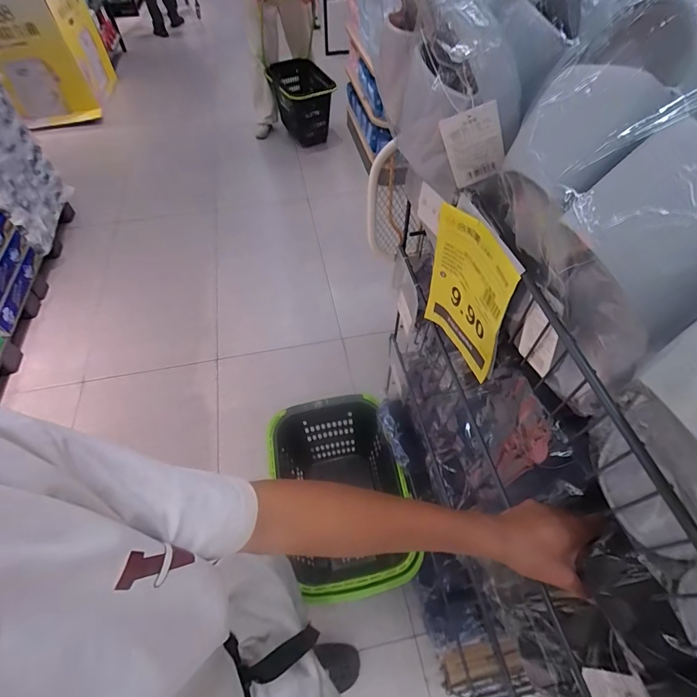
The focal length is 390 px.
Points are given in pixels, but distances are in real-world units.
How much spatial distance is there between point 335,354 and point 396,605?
3.557ft

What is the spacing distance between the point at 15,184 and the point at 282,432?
195.5cm

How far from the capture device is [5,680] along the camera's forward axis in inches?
6.53

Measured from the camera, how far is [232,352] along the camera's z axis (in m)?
1.993

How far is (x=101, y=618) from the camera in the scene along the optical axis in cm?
21.8

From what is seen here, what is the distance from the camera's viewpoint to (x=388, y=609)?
1.269 metres

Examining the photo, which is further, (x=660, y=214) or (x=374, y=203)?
(x=374, y=203)

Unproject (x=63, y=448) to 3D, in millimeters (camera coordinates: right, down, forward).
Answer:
(-184, 64, 250)

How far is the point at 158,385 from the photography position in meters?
1.800

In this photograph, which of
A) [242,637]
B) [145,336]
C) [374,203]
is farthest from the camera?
[145,336]

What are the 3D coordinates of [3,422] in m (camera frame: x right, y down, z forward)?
(-0.210, 0.045, 0.236)

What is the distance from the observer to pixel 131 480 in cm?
28.9

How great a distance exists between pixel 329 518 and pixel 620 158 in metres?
0.384

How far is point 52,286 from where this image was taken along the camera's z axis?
7.254ft

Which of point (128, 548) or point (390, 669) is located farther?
point (390, 669)

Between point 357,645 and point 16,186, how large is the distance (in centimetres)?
254.9

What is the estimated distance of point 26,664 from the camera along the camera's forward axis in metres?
0.175

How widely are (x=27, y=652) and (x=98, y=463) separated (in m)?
0.115

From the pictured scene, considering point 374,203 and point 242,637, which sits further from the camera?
point 374,203

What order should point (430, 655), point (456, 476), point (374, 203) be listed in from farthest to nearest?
point (430, 655), point (456, 476), point (374, 203)

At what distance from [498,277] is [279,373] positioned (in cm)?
157.2

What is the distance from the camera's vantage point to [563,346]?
13.36 inches

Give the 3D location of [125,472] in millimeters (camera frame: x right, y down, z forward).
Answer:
(-167, 92, 290)
